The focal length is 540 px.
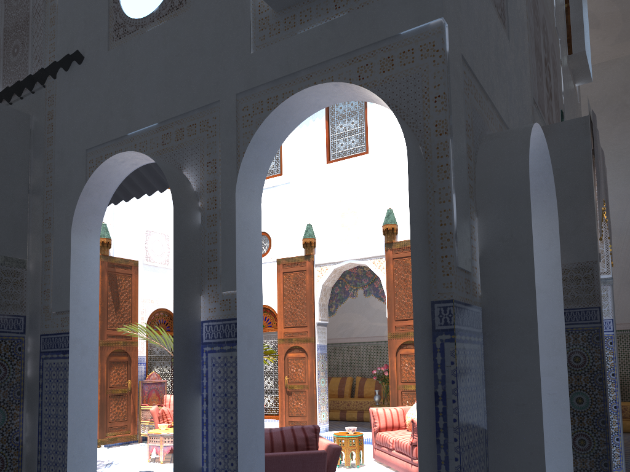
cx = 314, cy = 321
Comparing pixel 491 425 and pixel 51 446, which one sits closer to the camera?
pixel 491 425

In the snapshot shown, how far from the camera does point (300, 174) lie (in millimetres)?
7629

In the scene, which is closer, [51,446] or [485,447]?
[485,447]

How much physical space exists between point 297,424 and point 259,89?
572cm

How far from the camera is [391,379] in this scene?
21.7 ft

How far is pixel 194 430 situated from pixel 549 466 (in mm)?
1510

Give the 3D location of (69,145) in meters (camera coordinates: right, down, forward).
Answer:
(-1.23, -0.88, 2.70)

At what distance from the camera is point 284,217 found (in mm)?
7734

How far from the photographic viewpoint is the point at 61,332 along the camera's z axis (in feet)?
8.72

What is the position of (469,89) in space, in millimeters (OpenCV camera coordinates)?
(553, -829, 1926)

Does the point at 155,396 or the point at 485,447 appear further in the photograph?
the point at 155,396

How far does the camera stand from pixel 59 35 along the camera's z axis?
2811 mm

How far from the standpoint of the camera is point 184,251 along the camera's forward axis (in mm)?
2106

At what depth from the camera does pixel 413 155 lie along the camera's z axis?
161 cm

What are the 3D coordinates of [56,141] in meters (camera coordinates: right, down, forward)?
(-1.32, -0.92, 2.77)

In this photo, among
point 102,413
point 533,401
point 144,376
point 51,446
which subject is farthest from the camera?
point 144,376

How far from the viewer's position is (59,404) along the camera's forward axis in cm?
263

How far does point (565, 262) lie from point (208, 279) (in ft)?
6.85

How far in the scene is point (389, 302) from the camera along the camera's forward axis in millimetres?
6702

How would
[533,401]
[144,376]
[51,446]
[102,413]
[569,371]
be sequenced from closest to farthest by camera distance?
[533,401] → [51,446] → [569,371] → [102,413] → [144,376]

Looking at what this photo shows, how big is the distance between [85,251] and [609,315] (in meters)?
3.51

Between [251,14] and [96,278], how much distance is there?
1325 mm

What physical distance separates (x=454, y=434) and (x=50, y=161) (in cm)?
245
